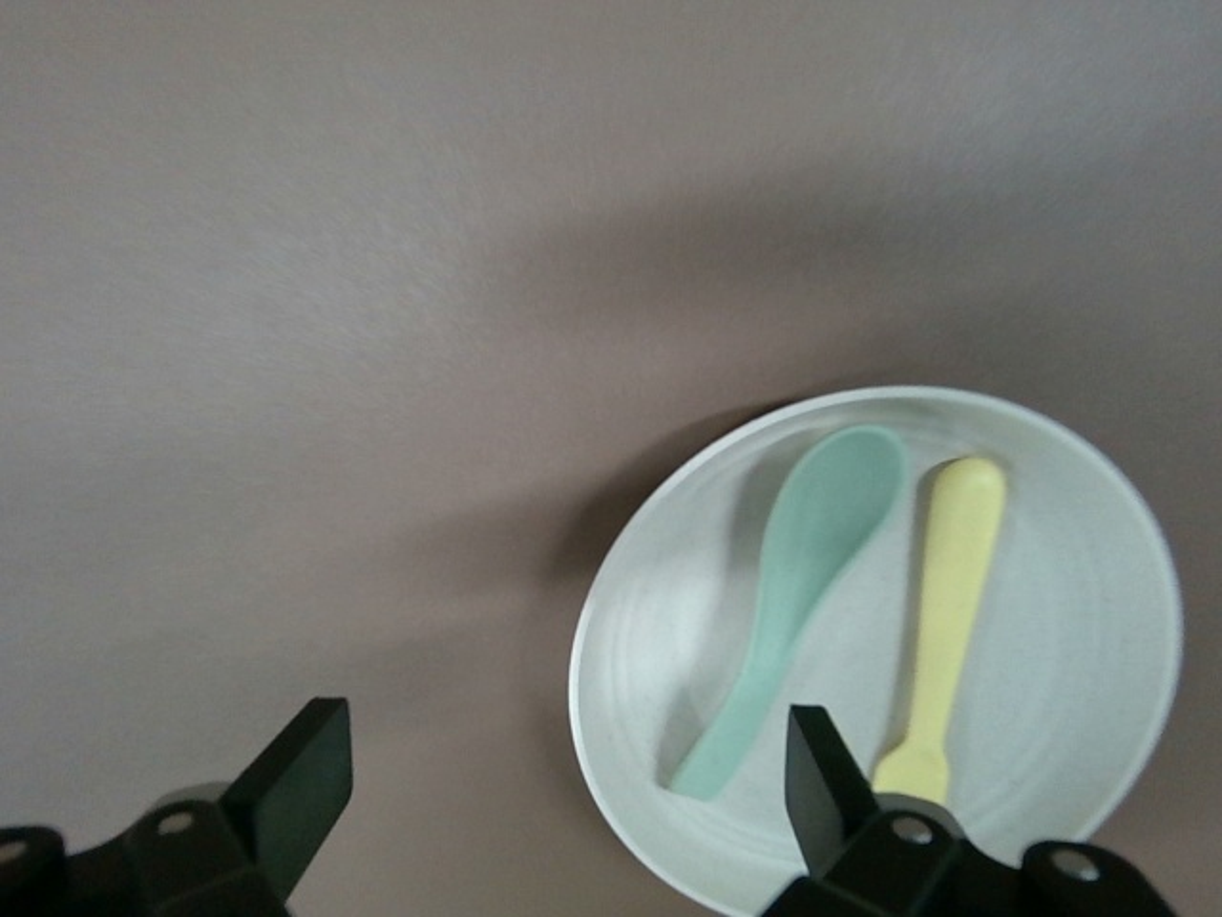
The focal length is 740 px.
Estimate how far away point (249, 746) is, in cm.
26.3
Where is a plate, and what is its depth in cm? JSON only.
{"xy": [1066, 688], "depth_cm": 26.5}
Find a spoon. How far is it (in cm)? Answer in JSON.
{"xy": [842, 488], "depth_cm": 23.4}
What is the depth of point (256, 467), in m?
0.239
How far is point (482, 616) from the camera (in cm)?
25.5
